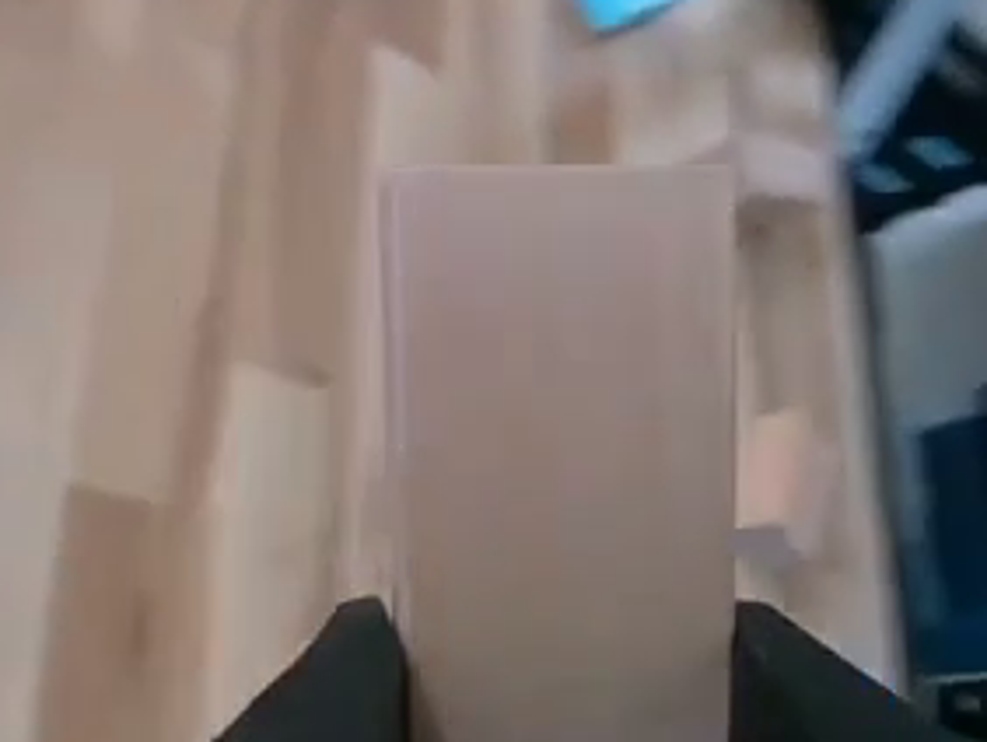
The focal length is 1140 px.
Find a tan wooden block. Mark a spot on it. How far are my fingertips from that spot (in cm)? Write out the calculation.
Where the fingertips would meet: pixel (560, 667), depth ≈ 11.0 cm
Tan wooden block: pixel (561, 264), depth ≈ 10.0 cm
Ahead = object depth - fingertip depth = 10.0 - 11.0 = -1.0 cm
Right of the fingertips ≈ -0.1 cm
Down from the fingertips ≈ -3.7 cm
Distance = √(ahead² + right² + down²) = √((-1.0)² + (-0.1)² + (-3.7)²) = 3.8 cm
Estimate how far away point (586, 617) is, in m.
0.099
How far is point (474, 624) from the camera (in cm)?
9.9
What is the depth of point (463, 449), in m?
0.099
